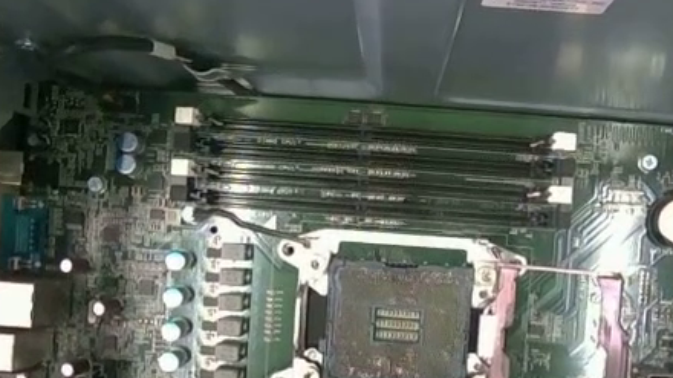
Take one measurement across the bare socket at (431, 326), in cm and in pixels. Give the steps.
Physical size: about 8.7 cm
Edge pixels: (296, 317), (505, 331)
Size in pixels = sqrt((505 - 296)^2 + (331 - 317)^2) = 209 px
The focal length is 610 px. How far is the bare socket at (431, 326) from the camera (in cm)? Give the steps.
Depth = focal length * physical size / size in pixels = 610 * 8.7 / 209 = 25.4 cm
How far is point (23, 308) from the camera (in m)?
0.227
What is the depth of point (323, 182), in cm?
25.4
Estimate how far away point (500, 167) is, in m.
0.252
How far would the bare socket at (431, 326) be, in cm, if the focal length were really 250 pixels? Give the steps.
Depth = focal length * physical size / size in pixels = 250 * 8.7 / 209 = 10.4 cm
